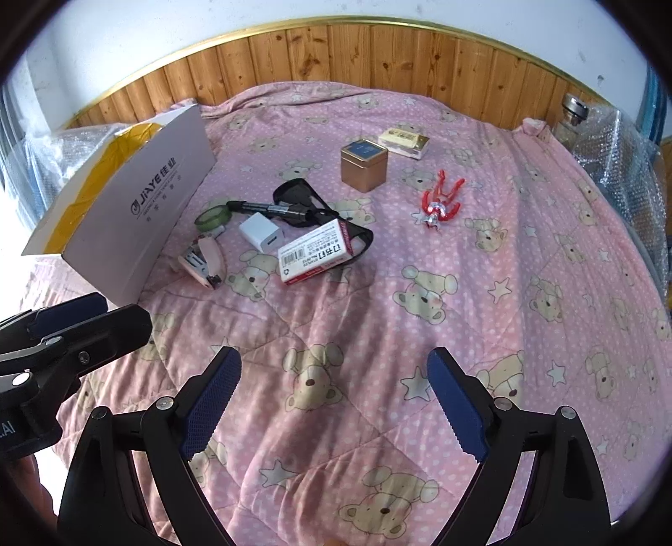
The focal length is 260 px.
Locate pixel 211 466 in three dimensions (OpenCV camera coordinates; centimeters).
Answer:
(-9.8, 15.3, 15.3)

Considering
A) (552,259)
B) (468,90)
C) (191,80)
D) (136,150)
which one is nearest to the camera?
(552,259)

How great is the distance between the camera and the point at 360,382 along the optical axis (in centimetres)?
19.4

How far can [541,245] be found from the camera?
0.852ft

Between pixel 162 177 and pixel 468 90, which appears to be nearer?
pixel 162 177

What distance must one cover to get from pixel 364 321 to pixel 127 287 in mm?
267

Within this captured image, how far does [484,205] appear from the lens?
301mm

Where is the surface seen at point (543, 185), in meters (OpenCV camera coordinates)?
(0.382, -0.169, 0.330)

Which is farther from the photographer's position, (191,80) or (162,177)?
(191,80)

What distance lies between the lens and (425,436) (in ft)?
0.539

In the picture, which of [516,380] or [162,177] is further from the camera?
[162,177]

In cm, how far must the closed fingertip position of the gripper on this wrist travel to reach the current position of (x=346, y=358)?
8.2

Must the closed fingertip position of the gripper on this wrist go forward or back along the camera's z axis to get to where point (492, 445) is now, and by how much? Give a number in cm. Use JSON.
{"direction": "back", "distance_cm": 7.8}

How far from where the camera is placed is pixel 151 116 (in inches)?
21.32

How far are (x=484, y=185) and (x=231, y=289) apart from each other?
373mm

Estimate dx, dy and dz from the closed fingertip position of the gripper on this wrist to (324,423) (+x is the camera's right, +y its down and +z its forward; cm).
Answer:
(-0.7, 7.4, 4.6)

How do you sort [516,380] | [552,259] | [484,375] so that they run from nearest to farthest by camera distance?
[516,380] < [484,375] < [552,259]

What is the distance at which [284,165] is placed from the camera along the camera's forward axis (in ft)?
1.209

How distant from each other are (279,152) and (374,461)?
441 mm

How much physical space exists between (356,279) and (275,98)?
515 millimetres

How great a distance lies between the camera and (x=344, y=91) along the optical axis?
1.518ft

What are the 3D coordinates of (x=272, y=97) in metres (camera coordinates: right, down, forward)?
(-0.142, -0.427, 0.492)

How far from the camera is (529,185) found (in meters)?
0.326

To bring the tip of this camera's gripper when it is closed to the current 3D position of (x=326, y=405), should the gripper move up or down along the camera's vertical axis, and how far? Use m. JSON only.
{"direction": "down", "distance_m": 0.062}

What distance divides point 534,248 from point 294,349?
1.012 feet

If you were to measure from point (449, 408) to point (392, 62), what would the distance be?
62.1 centimetres

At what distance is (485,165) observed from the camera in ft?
1.169
